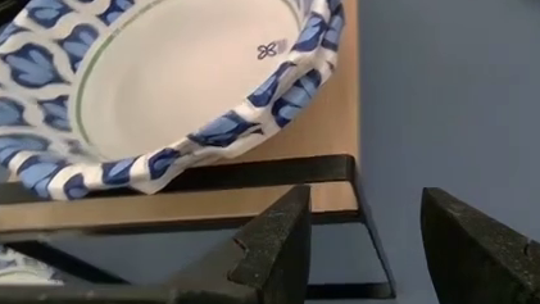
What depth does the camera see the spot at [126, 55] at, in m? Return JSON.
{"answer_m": 0.223}
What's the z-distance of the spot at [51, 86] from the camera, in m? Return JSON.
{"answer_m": 0.212}
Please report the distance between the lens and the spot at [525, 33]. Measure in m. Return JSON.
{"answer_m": 0.382}
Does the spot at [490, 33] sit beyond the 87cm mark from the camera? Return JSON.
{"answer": false}
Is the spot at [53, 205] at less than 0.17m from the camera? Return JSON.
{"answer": false}
